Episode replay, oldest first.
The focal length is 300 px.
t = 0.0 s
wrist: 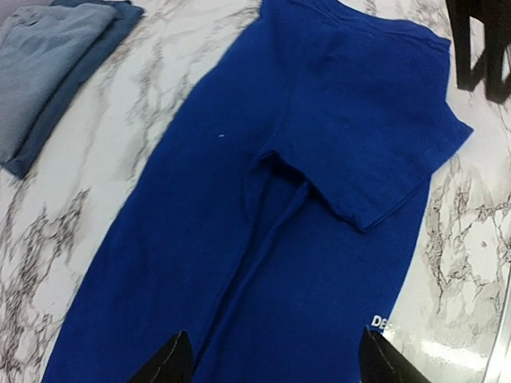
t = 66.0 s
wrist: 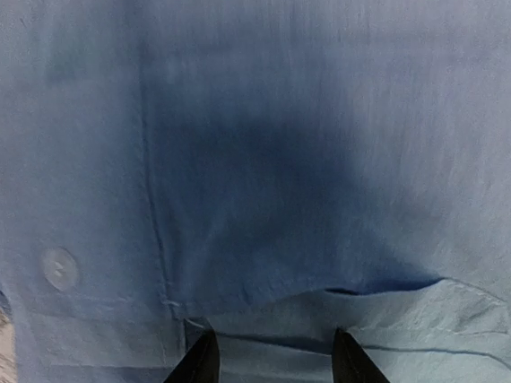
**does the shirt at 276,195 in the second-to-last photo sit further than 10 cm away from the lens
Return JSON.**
{"value": true}

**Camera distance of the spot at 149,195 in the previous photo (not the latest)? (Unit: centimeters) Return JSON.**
{"value_cm": 23.7}

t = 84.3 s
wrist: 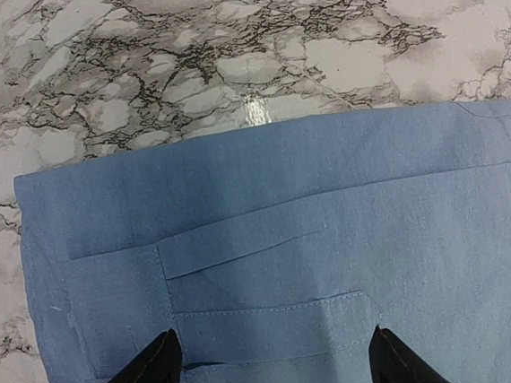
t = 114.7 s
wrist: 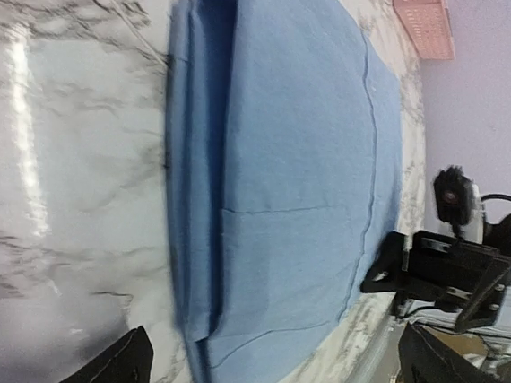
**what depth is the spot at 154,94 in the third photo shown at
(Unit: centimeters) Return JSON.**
{"value_cm": 17.5}

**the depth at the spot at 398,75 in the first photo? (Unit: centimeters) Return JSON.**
{"value_cm": 26.5}

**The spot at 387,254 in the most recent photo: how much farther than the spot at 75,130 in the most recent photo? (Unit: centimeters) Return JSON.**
{"value_cm": 19.4}

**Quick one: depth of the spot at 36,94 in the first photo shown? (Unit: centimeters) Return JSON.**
{"value_cm": 26.1}

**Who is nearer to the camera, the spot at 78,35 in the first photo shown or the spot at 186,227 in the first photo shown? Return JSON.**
{"value": "spot at 186,227 in the first photo shown"}

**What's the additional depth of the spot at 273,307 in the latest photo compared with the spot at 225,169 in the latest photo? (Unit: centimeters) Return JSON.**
{"value_cm": 2.9}

